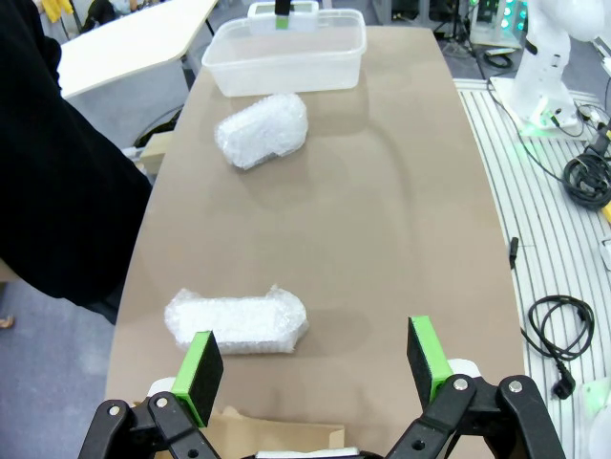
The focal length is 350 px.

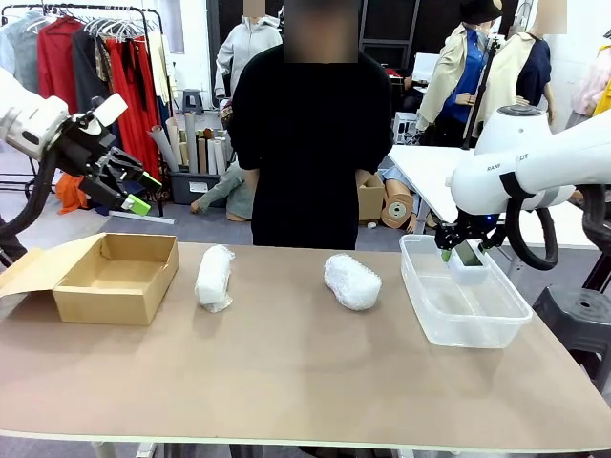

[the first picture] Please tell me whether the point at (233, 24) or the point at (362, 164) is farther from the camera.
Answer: The point at (233, 24).
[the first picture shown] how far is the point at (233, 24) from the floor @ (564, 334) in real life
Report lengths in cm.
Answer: 95.8 centimeters.
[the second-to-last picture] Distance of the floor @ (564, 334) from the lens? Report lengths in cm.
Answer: 49.8 centimeters.
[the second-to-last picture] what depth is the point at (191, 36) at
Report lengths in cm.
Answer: 90.1 centimeters.
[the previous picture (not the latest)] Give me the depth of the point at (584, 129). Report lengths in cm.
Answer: 71.9 centimeters.
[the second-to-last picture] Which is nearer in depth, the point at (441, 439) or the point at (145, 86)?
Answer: The point at (441, 439).
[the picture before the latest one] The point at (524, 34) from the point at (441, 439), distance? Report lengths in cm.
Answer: 313.2 centimeters.
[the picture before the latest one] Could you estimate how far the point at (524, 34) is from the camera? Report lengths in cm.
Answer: 209.3 centimeters.
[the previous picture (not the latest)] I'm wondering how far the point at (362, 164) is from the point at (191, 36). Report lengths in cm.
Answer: 74.3 centimeters.
